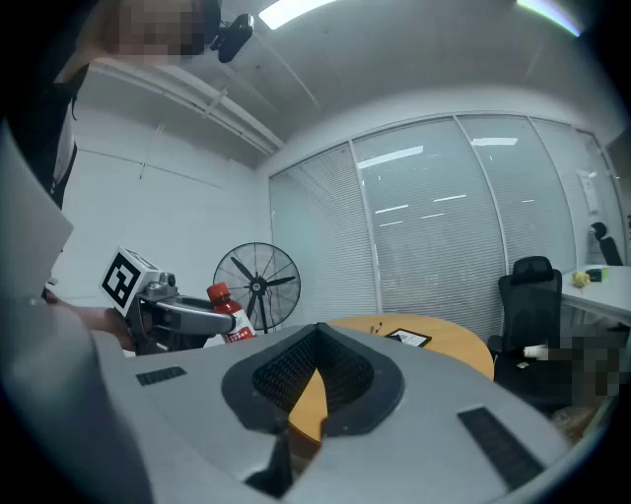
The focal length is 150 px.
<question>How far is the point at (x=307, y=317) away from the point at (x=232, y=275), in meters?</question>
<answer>0.82 m</answer>
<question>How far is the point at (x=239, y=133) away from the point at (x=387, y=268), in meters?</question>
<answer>2.07 m</answer>
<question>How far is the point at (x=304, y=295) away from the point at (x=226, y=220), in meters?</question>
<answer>1.16 m</answer>
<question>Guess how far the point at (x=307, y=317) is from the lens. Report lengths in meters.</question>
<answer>1.43 m</answer>
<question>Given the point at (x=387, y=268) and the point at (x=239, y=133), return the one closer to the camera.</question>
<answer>The point at (x=387, y=268)</answer>
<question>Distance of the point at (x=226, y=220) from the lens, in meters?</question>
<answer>1.46 m</answer>
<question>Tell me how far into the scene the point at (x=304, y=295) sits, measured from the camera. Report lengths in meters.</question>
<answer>1.46 m</answer>
